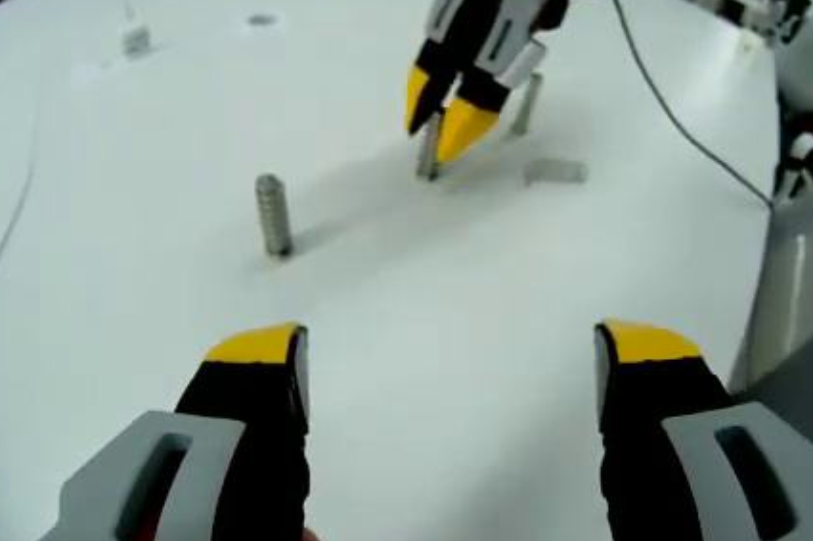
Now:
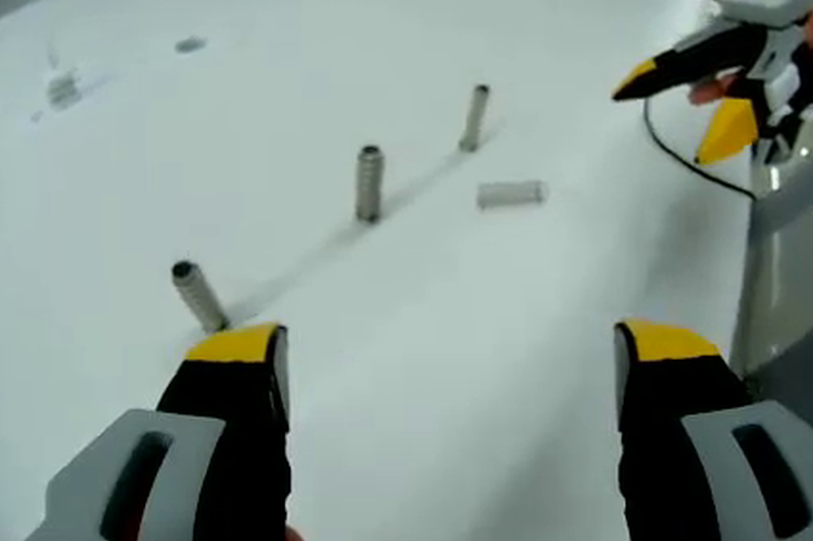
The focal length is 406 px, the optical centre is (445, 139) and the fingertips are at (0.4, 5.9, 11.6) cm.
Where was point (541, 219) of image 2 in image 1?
[582, 199]
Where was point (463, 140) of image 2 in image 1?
[515, 123]
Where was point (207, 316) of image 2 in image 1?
[274, 233]
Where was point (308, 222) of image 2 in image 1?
[367, 179]
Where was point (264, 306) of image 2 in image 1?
[323, 241]
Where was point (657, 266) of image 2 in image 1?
[686, 250]
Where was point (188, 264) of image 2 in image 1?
[271, 179]
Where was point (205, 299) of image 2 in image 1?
[279, 215]
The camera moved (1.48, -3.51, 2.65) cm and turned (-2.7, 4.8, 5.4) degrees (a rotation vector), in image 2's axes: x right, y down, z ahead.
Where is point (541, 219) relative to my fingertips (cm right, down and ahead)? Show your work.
In image 1: (582, 199)
Lens distortion: small
Corrected for the turn = (582, 199) rotated by (2.7, -4.8, -5.4) degrees = (548, 167)
Shift in y = 167 − 219 = -52 px
Pixels from centre = 167 − 139 = 28 px
Depth = (focal length × move down − pixels from centre × move ahead) ÷ shift = (406 × (-3.51) − 28 × 2.65) ÷ (-52) = (-1425.06 − 74.2) ÷ (-52) = -1499.26 ÷ (-52) = 28.8 cm
Right of the camera ≈ 7.0 cm
Down from the camera ≈ 5.9 cm
Offset = (right, down, depth) − fingertips = (7.0, 5.9, 28.8) − (0.4, 5.9, 11.6) = (6.6, 0.0, 17.2) cm
If I closed now, would that point be between the fingertips? no
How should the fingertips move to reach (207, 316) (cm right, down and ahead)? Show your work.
In image 1: (274, 233)
Lens distortion: too large to triangulate
Estimated depth ≈ 16.6 cm
Right of the camera ≈ -12.1 cm
Down from the camera ≈ 9.0 cm
Offset = (right, down, depth) − fingertips = (-12.1, 9.0, 16.6) − (0.4, 5.9, 11.6) = (-12.5, 3.1, 5.0) cm
If I closed now, would that point be between the fingertips? no
